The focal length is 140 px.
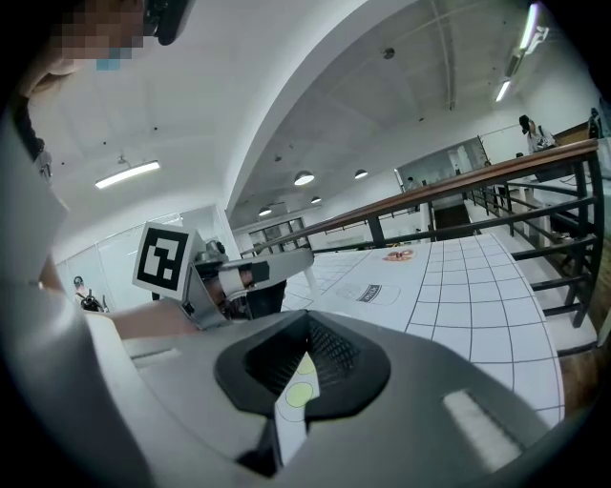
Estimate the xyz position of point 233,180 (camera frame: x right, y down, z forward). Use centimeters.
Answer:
(-126.2, -103.7, 220.1)

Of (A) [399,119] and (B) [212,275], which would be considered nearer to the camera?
(B) [212,275]

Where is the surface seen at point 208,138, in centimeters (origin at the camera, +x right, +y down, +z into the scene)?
(-205.0, -213.4, 227.3)

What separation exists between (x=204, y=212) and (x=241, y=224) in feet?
6.491

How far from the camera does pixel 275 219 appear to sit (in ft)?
18.614

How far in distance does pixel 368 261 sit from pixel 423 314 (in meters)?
0.396

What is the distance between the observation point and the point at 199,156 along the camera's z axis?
8.391 feet

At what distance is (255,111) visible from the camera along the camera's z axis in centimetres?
115.5

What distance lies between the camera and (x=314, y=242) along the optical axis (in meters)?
7.819

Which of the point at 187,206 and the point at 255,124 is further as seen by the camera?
the point at 187,206

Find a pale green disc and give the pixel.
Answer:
(298, 393)

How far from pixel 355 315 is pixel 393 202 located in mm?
596

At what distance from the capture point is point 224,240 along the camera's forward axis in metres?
3.189

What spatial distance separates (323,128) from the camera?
3.222 m

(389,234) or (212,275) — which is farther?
(389,234)

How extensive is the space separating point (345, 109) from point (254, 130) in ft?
9.517

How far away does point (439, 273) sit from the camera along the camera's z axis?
31.4 centimetres

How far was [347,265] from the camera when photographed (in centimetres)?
66.3
